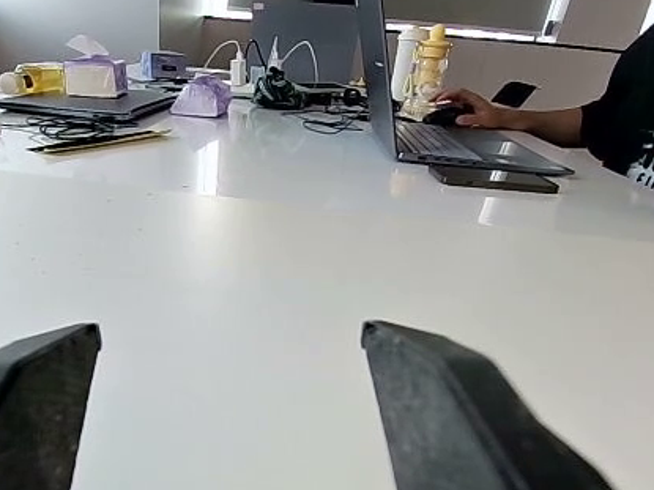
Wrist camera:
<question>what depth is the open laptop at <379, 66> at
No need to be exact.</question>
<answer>The open laptop at <379, 66> lies at roughly 77 cm from the camera.</answer>
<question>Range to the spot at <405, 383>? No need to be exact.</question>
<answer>Looking through the camera, the spot at <405, 383> is about 8 cm away.</answer>
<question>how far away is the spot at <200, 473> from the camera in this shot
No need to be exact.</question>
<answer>The distance from the camera to the spot at <200, 473> is 16 cm.</answer>
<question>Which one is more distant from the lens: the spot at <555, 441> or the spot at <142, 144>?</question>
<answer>Between the spot at <555, 441> and the spot at <142, 144>, the object deeper in the scene is the spot at <142, 144>.</answer>
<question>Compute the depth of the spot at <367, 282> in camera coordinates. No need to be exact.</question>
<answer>Along the camera's viewing axis, the spot at <367, 282> is 33 cm out.</answer>
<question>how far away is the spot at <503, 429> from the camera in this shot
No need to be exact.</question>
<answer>From the lens, the spot at <503, 429> is about 6 cm away.</answer>
